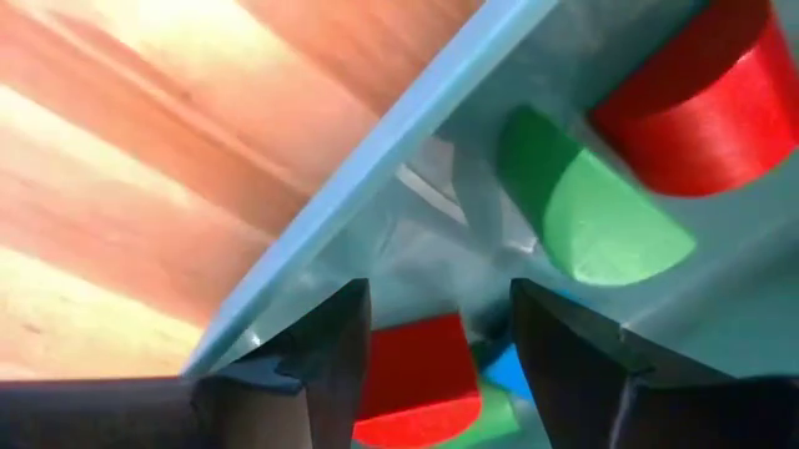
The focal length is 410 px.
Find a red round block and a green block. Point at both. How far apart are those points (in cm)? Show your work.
Red round block: at (699, 112), depth ≈ 8.5 cm
Green block: at (587, 218), depth ≈ 8.5 cm
Offset across the image ≈ 3.3 cm
Depth offset = 8.5 − 8.5 = 0.0 cm
Distance = √(offset across the image² + depth offset²) = √(3.3² + 0.0²) = 3.3 cm
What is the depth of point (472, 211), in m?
0.12
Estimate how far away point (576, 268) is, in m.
0.09
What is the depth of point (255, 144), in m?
0.10
